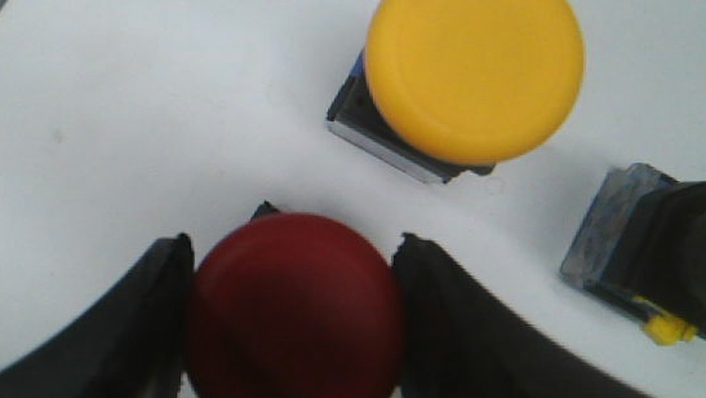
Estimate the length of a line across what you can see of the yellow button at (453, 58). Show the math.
Actual size ≈ 3.8 cm
Edges: (365, 58), (582, 58)
Size in the image = 582 − 365 = 217 px
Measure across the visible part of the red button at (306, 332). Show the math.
Actual size ≈ 3.7 cm
Edges: (188, 324), (403, 339)
Size in the image = √((403 − 188)² + (339 − 324)²) = 216 px
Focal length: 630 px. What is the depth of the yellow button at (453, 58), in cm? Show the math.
Distance = focal length × actual size ÷ size in the image = 630 × 3.8 ÷ 217 = 11.0 cm
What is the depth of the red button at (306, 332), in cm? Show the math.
Distance = focal length × actual size ÷ size in the image = 630 × 3.7 ÷ 216 = 10.8 cm
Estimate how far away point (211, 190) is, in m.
0.183
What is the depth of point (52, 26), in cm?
18.8
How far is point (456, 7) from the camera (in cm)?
11.2
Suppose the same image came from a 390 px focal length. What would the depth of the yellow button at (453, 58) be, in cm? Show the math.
Distance = focal length × actual size ÷ size in the image = 390 × 3.8 ÷ 217 = 6.8 cm
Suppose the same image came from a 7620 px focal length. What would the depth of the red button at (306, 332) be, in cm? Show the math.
Distance = focal length × actual size ÷ size in the image = 7620 × 3.7 ÷ 216 = 130.5 cm
